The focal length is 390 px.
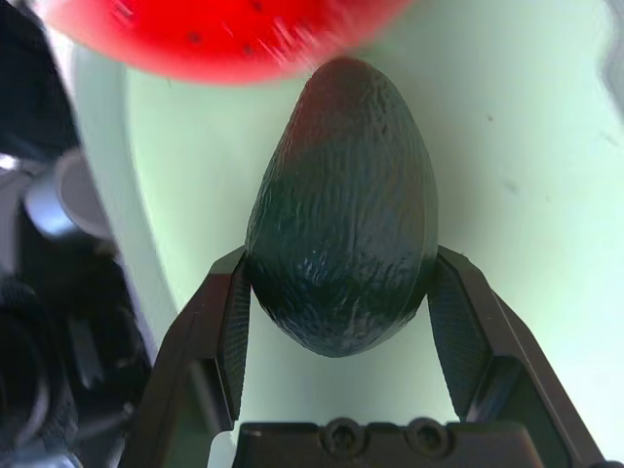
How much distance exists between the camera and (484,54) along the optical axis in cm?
14.0

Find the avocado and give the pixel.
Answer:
[341, 214]

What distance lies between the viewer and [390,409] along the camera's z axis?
0.15 meters

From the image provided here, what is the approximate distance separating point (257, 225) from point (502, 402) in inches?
2.85

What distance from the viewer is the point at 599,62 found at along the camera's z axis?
0.13 metres

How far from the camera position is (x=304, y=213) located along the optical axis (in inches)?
3.86

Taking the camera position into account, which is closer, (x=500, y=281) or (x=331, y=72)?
(x=331, y=72)

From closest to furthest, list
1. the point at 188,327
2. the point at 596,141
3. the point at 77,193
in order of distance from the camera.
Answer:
the point at 188,327, the point at 596,141, the point at 77,193

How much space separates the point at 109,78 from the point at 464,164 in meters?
0.16

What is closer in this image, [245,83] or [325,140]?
[325,140]

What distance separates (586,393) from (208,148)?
0.575 ft

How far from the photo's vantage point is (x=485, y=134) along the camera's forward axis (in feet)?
0.46

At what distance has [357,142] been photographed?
0.10 m

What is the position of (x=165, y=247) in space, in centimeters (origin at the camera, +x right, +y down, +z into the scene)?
(-6.6, 0.6, 17.9)

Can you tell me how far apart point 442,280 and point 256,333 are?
91 millimetres

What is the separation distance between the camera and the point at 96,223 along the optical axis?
1.019ft

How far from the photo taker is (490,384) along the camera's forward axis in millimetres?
83

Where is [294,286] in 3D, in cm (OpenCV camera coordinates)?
(-0.3, 1.4, 10.4)
